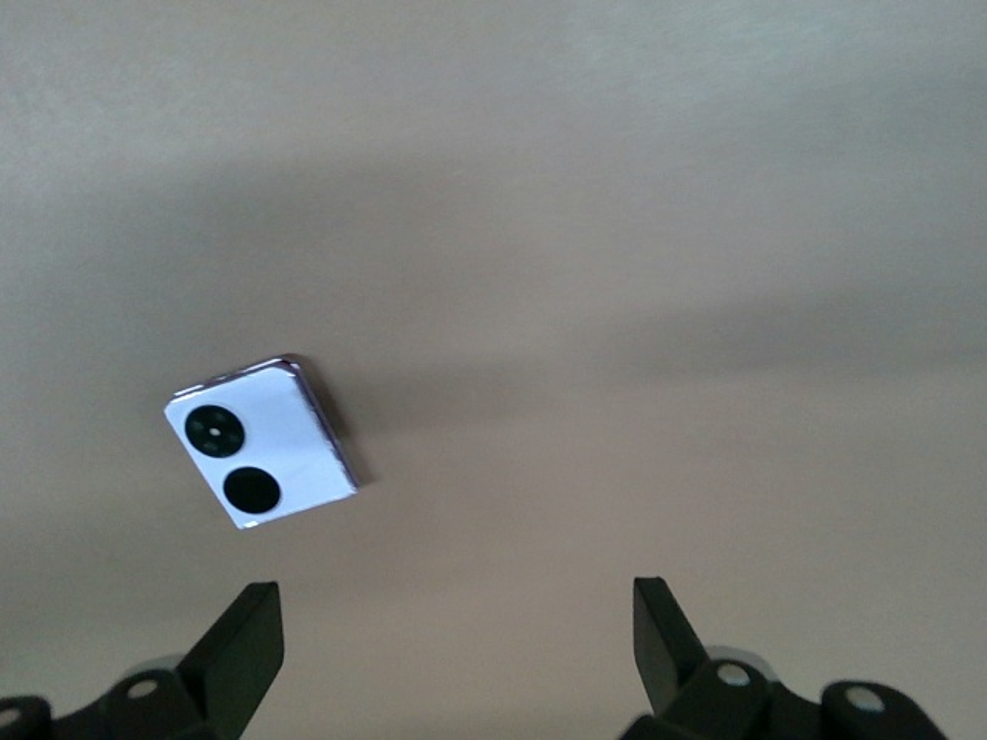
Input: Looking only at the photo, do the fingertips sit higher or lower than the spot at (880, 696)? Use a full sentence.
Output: The fingertips are higher in the photo.
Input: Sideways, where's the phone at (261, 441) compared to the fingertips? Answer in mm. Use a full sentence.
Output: The lateral offset of the phone at (261, 441) from the gripper fingertips is 110 millimetres to the left.
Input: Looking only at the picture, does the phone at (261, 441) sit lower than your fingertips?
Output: No.
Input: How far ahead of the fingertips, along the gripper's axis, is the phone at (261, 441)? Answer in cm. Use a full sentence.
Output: The along-axis distance from the fingertips to the phone at (261, 441) works out to 14.7 centimetres.
